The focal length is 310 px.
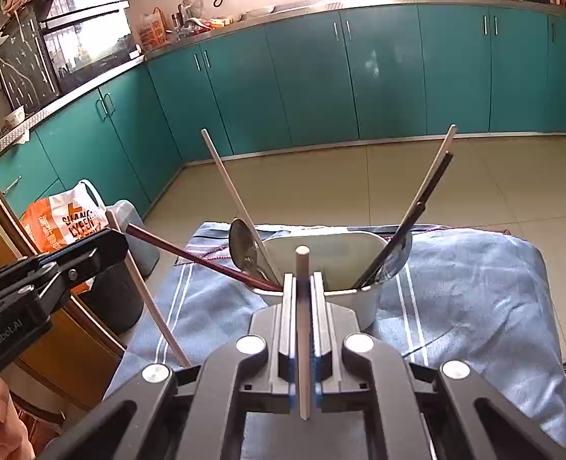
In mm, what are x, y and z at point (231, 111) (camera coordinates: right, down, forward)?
(-299, -664, 1652)

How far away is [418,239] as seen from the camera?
14.76 inches

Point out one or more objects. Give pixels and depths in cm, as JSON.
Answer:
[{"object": "holder", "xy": [370, 296], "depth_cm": 27.5}, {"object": "spoon", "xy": [242, 246], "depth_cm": 30.3}]

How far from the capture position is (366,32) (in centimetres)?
121.5

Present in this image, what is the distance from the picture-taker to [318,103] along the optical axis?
1.529 meters

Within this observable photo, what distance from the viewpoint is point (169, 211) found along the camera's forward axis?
5.298 ft

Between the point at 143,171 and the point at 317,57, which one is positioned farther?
the point at 143,171

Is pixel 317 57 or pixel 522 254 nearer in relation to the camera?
pixel 522 254

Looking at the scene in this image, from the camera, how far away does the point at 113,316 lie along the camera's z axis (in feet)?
3.093

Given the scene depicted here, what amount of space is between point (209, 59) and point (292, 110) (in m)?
0.538

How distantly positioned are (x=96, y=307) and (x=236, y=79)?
129.2cm

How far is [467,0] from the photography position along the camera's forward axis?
0.962 meters

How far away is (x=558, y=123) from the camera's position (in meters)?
1.207

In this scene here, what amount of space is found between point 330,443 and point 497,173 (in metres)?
1.423

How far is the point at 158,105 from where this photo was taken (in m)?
1.669

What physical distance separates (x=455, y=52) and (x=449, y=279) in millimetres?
1397

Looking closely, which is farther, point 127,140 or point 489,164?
point 127,140

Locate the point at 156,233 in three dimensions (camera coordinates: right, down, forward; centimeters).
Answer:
(-64.8, 2.3, 149.9)
